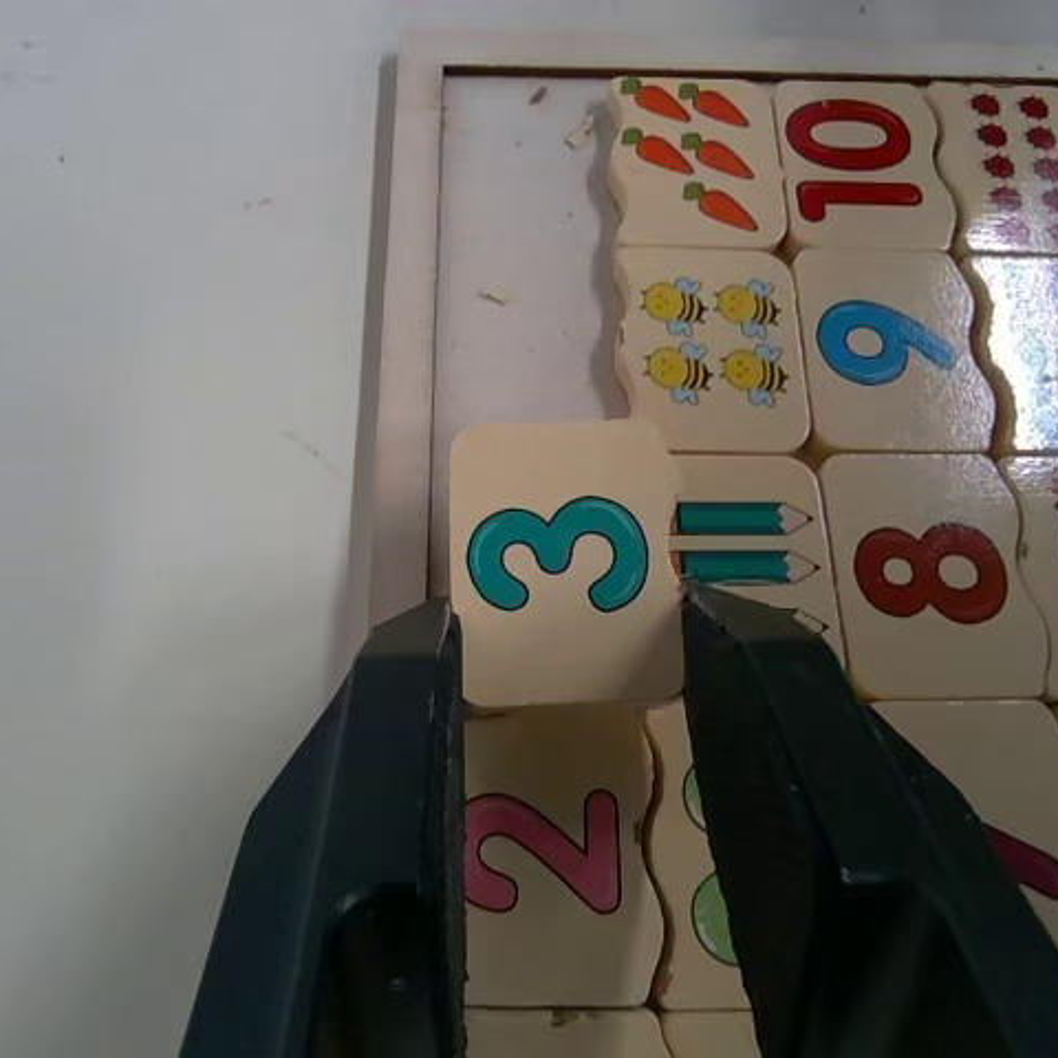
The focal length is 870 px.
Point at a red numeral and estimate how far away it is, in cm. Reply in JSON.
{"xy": [975, 605], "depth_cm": 11.8}
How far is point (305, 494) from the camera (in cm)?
12.7
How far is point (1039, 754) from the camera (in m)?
0.111
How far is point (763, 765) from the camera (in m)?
0.072
